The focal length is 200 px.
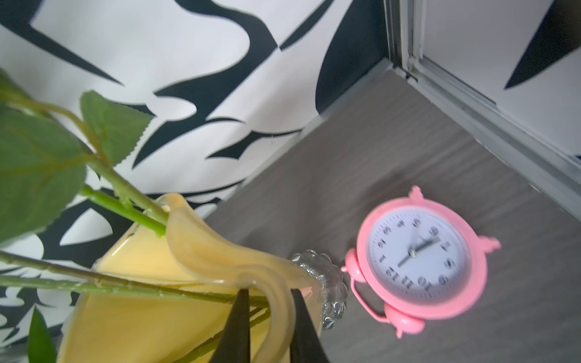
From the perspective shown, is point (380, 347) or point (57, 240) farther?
point (57, 240)

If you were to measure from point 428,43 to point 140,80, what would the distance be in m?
0.391

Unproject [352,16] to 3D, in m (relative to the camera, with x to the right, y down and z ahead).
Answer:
(0.098, -0.210, 0.273)

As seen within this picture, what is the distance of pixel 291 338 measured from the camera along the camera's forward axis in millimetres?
68

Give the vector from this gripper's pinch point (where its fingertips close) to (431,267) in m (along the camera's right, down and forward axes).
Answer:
(0.147, 0.026, 0.101)

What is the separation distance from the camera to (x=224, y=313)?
0.139m

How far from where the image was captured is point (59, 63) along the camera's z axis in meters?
0.197

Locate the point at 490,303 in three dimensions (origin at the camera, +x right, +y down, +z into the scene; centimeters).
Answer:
(19.8, 10.6, 19.0)

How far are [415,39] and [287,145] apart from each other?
0.244 metres

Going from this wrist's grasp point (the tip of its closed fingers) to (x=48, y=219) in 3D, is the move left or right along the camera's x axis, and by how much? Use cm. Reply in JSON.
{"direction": "left", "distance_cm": 8.6}

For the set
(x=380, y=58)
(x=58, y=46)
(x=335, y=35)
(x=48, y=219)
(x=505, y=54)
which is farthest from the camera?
(x=380, y=58)

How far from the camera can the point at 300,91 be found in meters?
0.326

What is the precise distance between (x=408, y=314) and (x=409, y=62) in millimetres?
336

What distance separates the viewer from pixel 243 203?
1.276ft

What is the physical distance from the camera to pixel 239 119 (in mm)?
321

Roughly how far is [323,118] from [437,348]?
0.321 m

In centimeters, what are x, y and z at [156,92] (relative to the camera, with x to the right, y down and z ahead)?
(-15.1, -10.3, 24.9)

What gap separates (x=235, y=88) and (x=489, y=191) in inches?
12.58

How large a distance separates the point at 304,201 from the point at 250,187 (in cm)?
12.1

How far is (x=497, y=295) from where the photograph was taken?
0.190 metres

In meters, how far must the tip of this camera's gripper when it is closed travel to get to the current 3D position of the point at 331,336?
0.208

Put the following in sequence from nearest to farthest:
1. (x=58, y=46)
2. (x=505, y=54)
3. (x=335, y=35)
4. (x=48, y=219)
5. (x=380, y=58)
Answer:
(x=48, y=219)
(x=58, y=46)
(x=505, y=54)
(x=335, y=35)
(x=380, y=58)

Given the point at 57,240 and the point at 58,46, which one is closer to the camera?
the point at 58,46

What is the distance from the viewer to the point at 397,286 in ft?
0.674

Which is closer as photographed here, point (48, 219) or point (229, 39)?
point (48, 219)

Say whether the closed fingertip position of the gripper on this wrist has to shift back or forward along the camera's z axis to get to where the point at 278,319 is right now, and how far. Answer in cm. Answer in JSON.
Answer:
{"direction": "back", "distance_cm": 2.2}

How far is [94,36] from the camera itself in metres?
0.193
